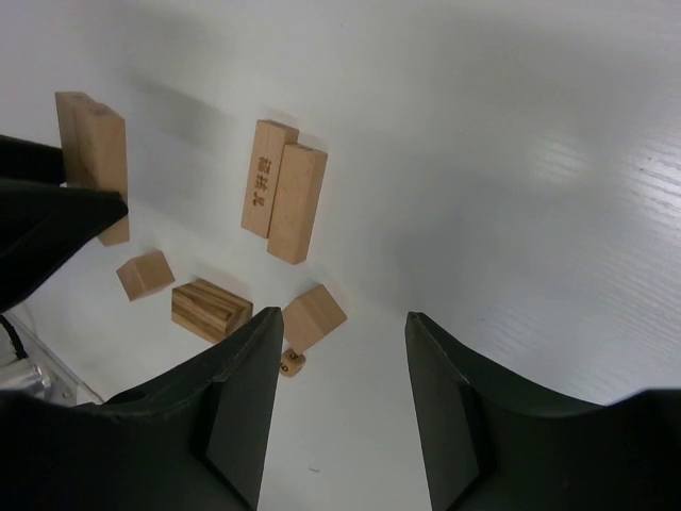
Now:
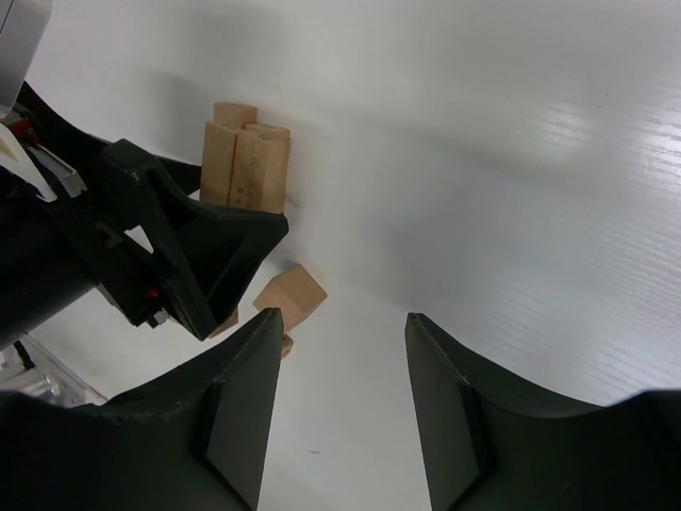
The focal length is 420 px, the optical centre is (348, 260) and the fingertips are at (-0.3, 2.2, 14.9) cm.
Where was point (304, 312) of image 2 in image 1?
[324, 332]
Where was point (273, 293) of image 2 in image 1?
[297, 311]
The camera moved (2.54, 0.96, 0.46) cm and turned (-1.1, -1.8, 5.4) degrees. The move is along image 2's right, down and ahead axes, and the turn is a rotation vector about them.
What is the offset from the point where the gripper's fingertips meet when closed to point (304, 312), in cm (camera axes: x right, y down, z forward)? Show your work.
Same point in image 1: (324, 332)
Lens distortion: small
Without the rotation = (324, 332) rotated by (1.1, 1.8, -5.4) degrees = (344, 325)
Shift in x = 344 − 304 = 40 px
Pixels from centre = 344 − 348 = -4 px
Depth = (focal length × move right − pixels from centre × move ahead) ÷ shift = (420 × 2.54 − (-4) × 0.46) ÷ 40 = (1066.8 − (-1.84)) ÷ 40 = 1068.64 ÷ 40 = 26.7 cm
Right of the camera = (x − centre x) × depth ÷ focal length = (304 − 348) × 26.7 ÷ 420 = -2.8 cm
Down from the camera = (y − centre y) × depth ÷ focal length = (312 − 260) × 26.7 ÷ 420 = 3.3 cm
From the fingertips = (right, down, depth) − fingertips = (-2.8, 3.3, 26.7) − (-0.3, 2.2, 14.9) = (-2.5, 1.1, 11.8) cm
Would closing now pinch that exact spot? no
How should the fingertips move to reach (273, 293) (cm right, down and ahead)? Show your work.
Same point in image 1: (297, 311)
Lens distortion: small
Without the rotation = (297, 311) rotated by (1.1, 1.8, -5.4) degrees = (315, 307)
Shift in x = 315 − 273 = 42 px
Pixels from centre = 315 − 348 = -33 px
Depth = (focal length × move right − pixels from centre × move ahead) ÷ shift = (420 × 2.54 − (-33) × 0.46) ÷ 42 = (1066.8 − (-15.18)) ÷ 42 = 1081.98 ÷ 42 = 25.8 cm
Right of the camera = (x − centre x) × depth ÷ focal length = (273 − 348) × 25.8 ÷ 420 = -4.6 cm
Down from the camera = (y − centre y) × depth ÷ focal length = (293 − 260) × 25.8 ÷ 420 = 2.0 cm
From the fingertips = (right, down, depth) − fingertips = (-4.6, 2.0, 25.8) − (-0.3, 2.2, 14.9) = (-4.3, -0.2, 10.9) cm
Would closing now pinch that exact spot? no
